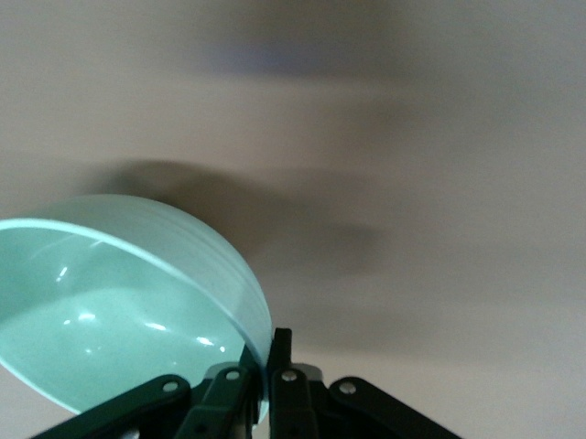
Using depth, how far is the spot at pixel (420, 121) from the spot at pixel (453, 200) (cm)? They're about 4.1 centimetres apart.
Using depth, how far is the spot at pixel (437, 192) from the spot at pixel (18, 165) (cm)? They're about 20.0 centimetres apart.
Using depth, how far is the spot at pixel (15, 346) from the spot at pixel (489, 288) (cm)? They're about 22.8 centimetres apart.
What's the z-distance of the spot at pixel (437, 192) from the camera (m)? The camera is 0.157 metres from the spot at pixel (437, 192).
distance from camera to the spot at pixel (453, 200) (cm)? Roughly 15.8 centimetres.
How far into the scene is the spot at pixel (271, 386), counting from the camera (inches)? Roughly 4.4 inches.
